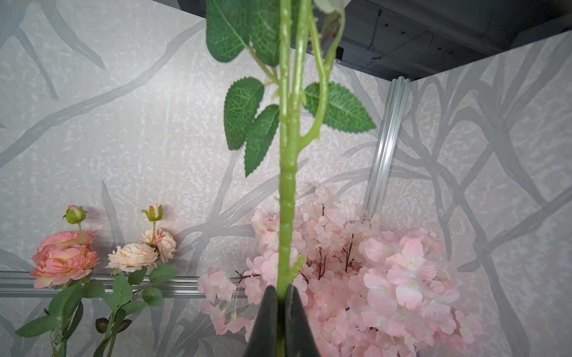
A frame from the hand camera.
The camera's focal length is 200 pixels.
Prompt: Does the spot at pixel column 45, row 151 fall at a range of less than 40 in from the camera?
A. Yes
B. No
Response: A. Yes

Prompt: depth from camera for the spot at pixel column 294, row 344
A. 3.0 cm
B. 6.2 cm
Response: B. 6.2 cm

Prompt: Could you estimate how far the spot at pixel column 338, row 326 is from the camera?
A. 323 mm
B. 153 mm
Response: A. 323 mm

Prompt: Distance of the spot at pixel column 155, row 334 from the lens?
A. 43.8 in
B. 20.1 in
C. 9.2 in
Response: B. 20.1 in

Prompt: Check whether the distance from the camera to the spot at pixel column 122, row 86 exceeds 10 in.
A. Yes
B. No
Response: A. Yes

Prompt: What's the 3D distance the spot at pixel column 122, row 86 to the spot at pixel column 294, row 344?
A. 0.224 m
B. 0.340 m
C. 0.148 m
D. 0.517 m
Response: D. 0.517 m

